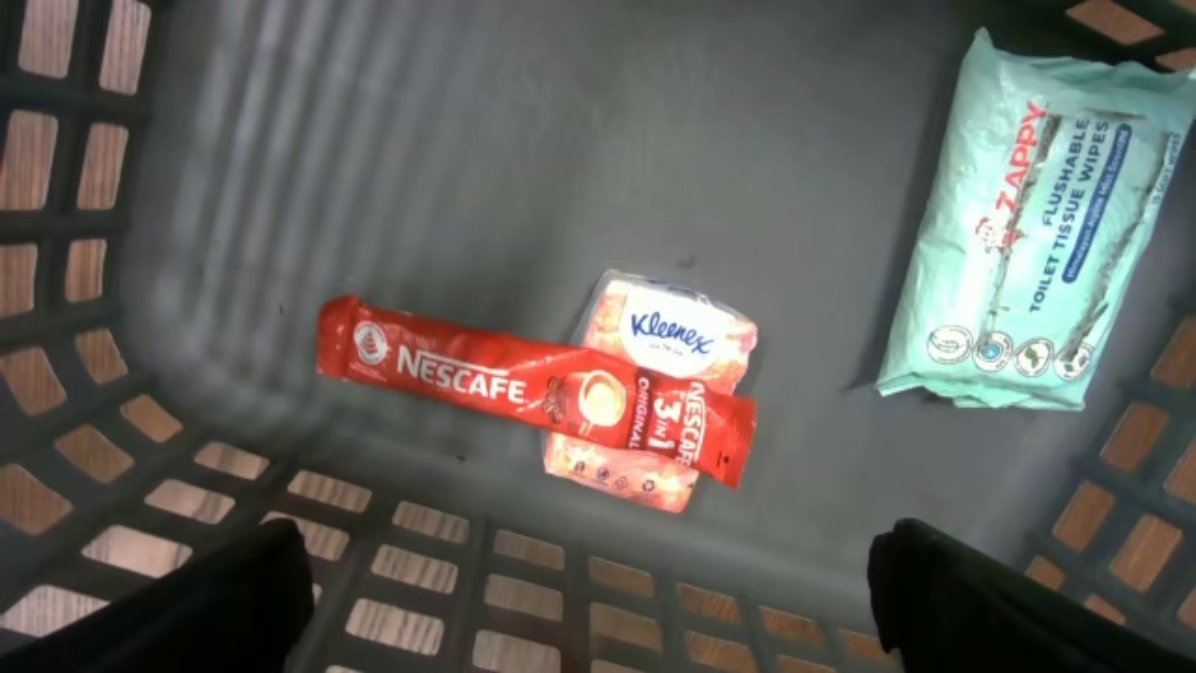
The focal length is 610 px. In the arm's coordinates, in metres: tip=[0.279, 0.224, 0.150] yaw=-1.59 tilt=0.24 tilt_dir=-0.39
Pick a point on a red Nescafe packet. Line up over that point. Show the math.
Red Nescafe packet: at (567, 389)
Going straight down, the gripper lands at: (567, 364)
Error right in the picture: about -0.001 m
Error up in the picture: about -0.008 m
Picture right, in the arm's axes = (cos(yaw), sin(yaw)) = (cos(-1.59), sin(-1.59)) = (-0.019, -1.000)
Picture up, in the arm's axes = (-sin(yaw), cos(yaw)) = (1.000, -0.019)
Move = error right * picture right + error up * picture up = -0.001 * (-0.019, -1.000) + (-0.008) * (1.000, -0.019) = (-0.008, 0.001) m
Goal = tip + move = (0.279, 0.224) + (-0.008, 0.001) = (0.271, 0.225) m
Length of the move = sqrt((-0.008)^2 + 0.001^2) = 0.008 m
Lined up to begin with (within 0.02 m)? 0.008 < 0.02, so yes
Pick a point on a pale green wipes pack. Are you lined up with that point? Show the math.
Pale green wipes pack: at (1069, 128)
Going straight down, the gripper lands at: (567, 364)
Error right in the picture: about 0.155 m
Error up in the picture: about 0.076 m
Picture right, in the arm's axes = (cos(yaw), sin(yaw)) = (cos(-1.59), sin(-1.59)) = (-0.019, -1.000)
Picture up, in the arm's axes = (-sin(yaw), cos(yaw)) = (1.000, -0.019)
Move = error right * picture right + error up * picture up = 0.155 * (-0.019, -1.000) + 0.076 * (1.000, -0.019) = (0.073, -0.156) m
Goal = tip + move = (0.279, 0.224) + (0.073, -0.156) = (0.352, 0.068) m
Length of the move = sqrt(0.073^2 + (-0.156)^2) = 0.172 m
Lined up (within 0.02 m)? 0.172 >= 0.02, so no
